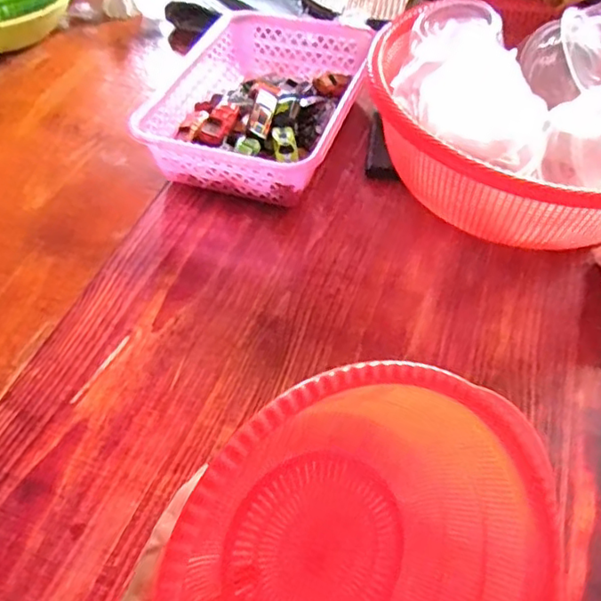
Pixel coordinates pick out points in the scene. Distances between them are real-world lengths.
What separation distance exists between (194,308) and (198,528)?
1.070ft

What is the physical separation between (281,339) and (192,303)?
9.6 cm

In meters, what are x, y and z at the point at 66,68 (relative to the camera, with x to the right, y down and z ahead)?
(-0.337, -0.333, 0.866)

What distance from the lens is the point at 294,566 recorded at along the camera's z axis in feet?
1.202

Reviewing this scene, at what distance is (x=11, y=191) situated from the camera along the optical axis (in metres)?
0.672

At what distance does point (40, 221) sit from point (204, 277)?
0.202 meters

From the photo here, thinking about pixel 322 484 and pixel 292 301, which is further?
pixel 292 301

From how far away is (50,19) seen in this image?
905 millimetres

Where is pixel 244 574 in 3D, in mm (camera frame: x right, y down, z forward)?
(-33, 162, 350)

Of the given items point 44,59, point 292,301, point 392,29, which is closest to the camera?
point 292,301

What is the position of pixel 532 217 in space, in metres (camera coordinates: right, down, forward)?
(0.237, -0.085, 0.614)

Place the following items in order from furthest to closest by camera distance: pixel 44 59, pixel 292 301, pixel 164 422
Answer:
pixel 44 59
pixel 292 301
pixel 164 422

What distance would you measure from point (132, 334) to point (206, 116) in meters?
0.293

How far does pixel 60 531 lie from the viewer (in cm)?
43.4

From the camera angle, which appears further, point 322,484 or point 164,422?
point 164,422

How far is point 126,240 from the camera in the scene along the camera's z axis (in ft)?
2.079

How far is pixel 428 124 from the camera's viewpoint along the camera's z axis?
0.562 m

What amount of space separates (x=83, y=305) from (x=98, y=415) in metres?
0.126

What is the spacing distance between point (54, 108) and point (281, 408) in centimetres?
66.7

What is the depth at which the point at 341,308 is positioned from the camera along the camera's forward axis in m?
0.568

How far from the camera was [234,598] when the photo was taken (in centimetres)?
34.6

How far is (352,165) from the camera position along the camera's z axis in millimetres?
717

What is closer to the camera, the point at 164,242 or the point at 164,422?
the point at 164,422
